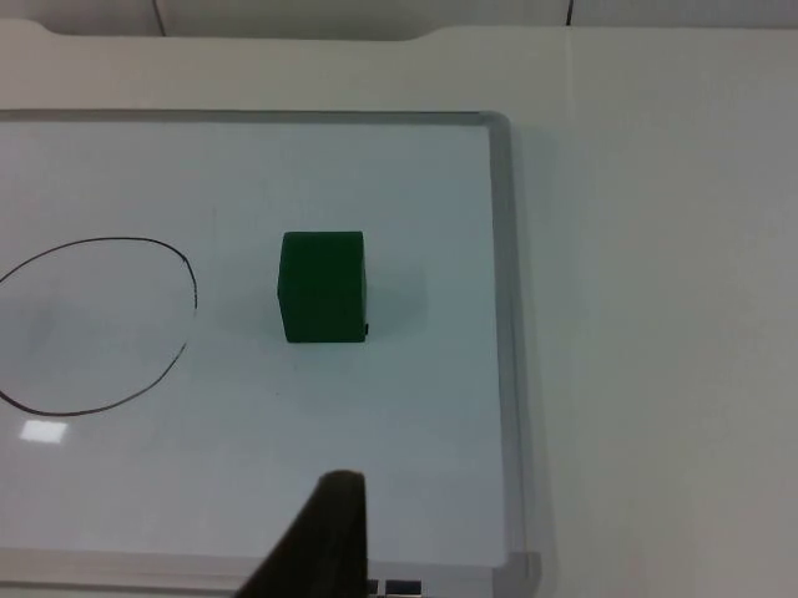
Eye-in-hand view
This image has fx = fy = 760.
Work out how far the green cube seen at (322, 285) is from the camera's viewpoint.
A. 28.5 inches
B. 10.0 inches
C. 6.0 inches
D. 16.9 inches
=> D
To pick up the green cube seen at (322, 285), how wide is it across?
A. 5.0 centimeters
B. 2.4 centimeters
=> A
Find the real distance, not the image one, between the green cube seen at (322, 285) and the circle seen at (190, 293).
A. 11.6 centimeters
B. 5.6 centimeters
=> A
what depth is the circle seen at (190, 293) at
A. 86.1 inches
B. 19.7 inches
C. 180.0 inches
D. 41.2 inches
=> B
